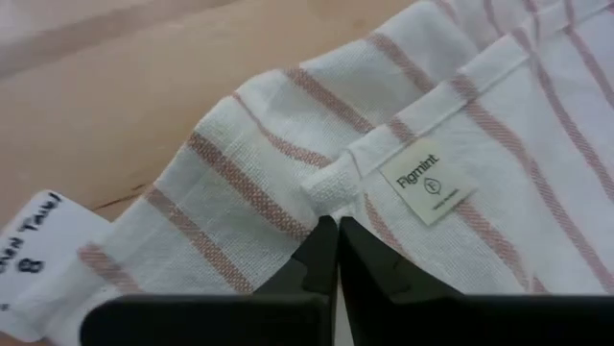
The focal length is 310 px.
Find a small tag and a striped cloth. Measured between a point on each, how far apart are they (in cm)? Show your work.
Small tag: at (429, 184), depth ≈ 14.3 cm
Striped cloth: at (481, 76), depth ≈ 15.7 cm
Difference across the image ≈ 6.3 cm
Depth difference = 15.7 − 14.3 = 1.4 cm
Straight-line distance = √(difference across the image² + depth difference²) = √(6.3² + 1.4²) = 6.5 cm
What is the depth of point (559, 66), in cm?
17.1
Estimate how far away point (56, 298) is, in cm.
11.3
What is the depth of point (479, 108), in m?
0.15
